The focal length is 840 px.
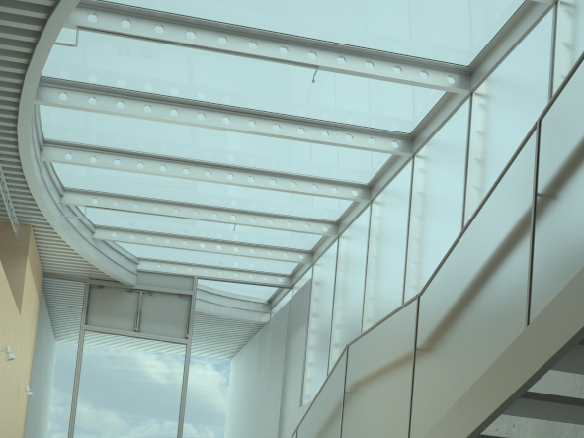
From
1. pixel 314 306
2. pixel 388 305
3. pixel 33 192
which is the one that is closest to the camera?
pixel 388 305

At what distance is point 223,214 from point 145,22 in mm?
5322

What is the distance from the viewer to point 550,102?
3.99 metres

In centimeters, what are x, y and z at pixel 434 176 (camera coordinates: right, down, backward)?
(165, -47, -1018)

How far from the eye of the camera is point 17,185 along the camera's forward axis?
471 inches

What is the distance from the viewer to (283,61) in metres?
9.11

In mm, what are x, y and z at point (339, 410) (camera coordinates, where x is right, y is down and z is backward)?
(364, 1471, -6510)

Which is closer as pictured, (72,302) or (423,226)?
(423,226)

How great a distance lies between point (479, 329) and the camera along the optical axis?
4.22 meters

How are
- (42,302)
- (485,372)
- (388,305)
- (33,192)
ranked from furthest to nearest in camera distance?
(42,302)
(33,192)
(388,305)
(485,372)

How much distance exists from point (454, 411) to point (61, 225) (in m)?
10.2

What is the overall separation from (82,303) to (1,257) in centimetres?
318

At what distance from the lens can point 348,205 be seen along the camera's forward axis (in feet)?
44.3

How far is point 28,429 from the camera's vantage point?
1531 cm

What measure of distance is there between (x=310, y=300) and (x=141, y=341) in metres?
3.43

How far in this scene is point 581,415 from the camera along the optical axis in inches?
162

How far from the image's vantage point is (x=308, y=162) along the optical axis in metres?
12.0

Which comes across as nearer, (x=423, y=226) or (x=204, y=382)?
(x=423, y=226)

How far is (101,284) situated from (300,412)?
4.68m

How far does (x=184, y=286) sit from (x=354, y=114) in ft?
24.0

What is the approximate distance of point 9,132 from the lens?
10.4m

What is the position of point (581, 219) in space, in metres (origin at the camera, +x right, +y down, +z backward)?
(1.18, 0.00, -3.49)

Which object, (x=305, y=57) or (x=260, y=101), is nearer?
(x=305, y=57)
